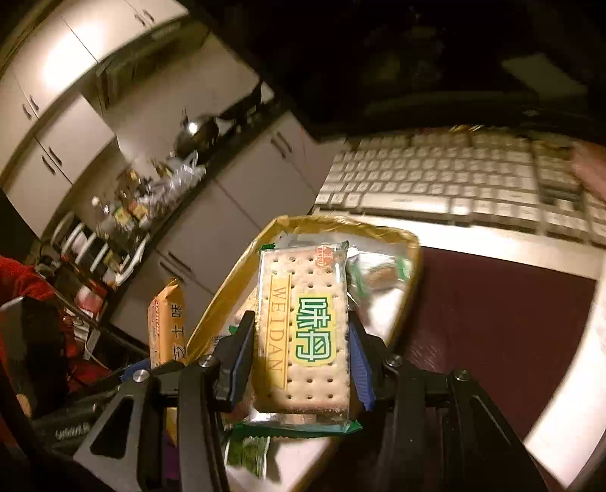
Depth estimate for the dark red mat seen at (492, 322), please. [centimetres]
Roughly 12.9 centimetres
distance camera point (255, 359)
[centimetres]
Roughly 10.2 centimetres
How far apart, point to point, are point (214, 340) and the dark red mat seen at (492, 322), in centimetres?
Roughly 27.7 centimetres
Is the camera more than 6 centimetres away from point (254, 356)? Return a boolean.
True
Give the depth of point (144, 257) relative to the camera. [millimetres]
Roughly 732 millimetres
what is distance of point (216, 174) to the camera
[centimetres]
Roughly 86.4 centimetres
